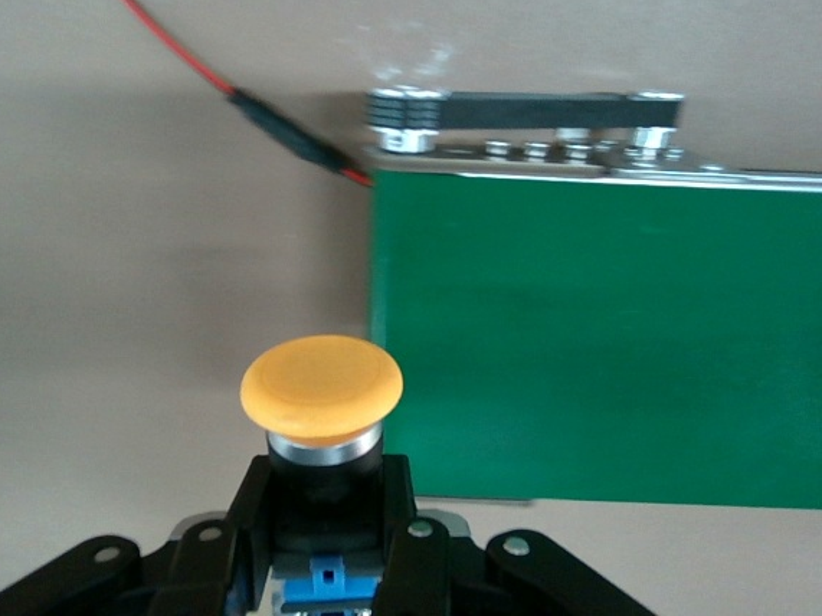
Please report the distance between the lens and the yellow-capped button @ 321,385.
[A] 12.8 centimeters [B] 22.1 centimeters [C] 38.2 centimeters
A
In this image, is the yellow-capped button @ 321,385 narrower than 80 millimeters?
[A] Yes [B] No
A
